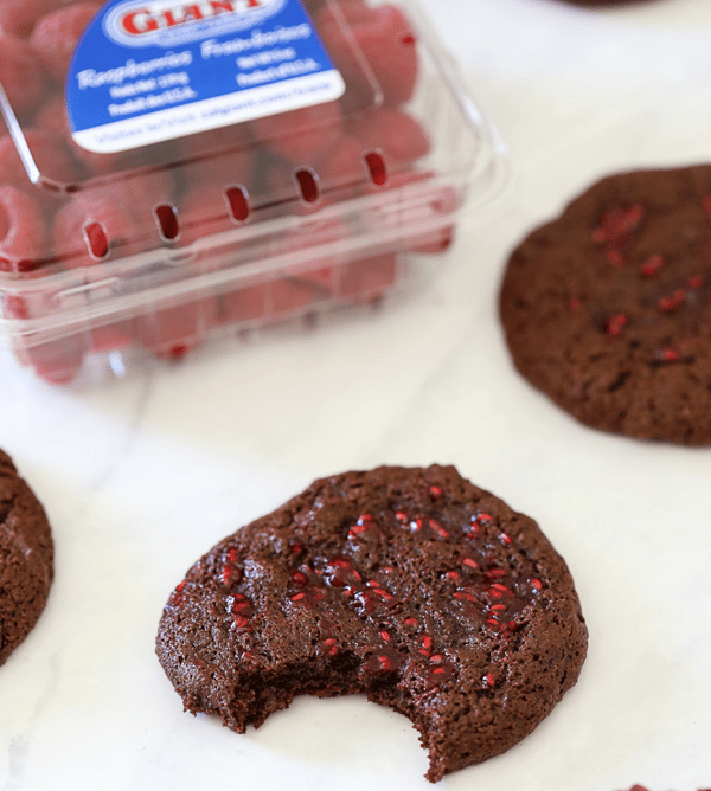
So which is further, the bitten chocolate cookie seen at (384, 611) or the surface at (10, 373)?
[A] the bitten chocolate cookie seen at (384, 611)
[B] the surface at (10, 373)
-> B
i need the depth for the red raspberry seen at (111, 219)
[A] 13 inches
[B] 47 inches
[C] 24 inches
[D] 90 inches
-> A
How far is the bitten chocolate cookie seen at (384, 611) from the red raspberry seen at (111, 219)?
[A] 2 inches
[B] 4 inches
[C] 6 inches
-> B
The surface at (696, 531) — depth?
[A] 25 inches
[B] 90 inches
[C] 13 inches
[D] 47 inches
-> C
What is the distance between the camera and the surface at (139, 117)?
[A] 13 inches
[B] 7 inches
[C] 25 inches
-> A
